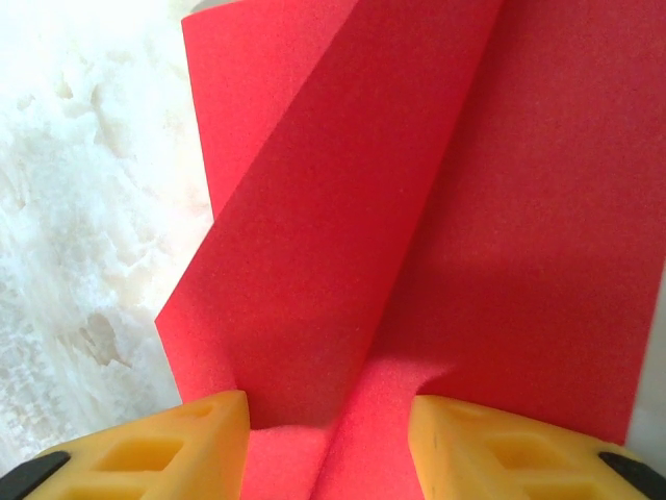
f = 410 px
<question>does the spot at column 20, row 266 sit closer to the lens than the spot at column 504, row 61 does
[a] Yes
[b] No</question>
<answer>b</answer>
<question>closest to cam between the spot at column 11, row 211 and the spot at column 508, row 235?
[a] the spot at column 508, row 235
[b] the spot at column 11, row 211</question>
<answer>a</answer>
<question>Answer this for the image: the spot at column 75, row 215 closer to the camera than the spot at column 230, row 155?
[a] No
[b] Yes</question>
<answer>a</answer>
